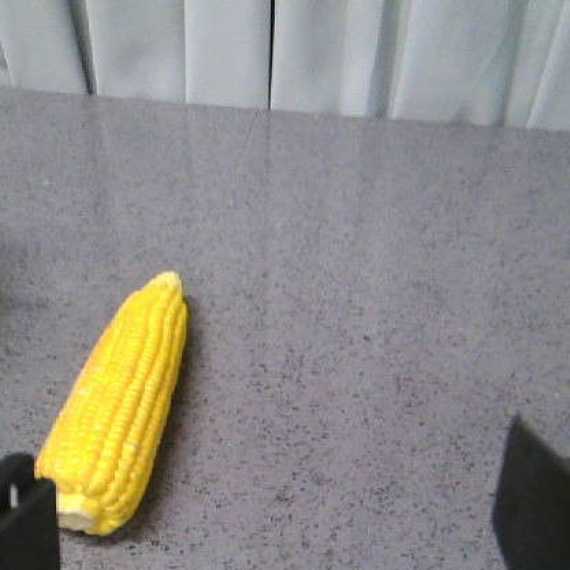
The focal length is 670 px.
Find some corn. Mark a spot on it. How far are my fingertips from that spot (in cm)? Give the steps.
Where the fingertips would meet: at (276, 497), depth: about 11.7 cm
Corn: at (97, 451), depth: about 29.9 cm
Forward = object depth - fingertip depth = 29.9 - 11.7 = 18.2 cm
Right of the fingertips: about -7.5 cm
Down from the fingertips: about 3.0 cm
Total distance = sqrt(forward^2 + right^2 + down^2) = sqrt(18.2^2 + (-7.5)^2 + 3.0^2) = 19.9 cm
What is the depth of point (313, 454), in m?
0.358
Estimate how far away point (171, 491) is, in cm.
33.8
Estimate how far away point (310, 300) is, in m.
0.462
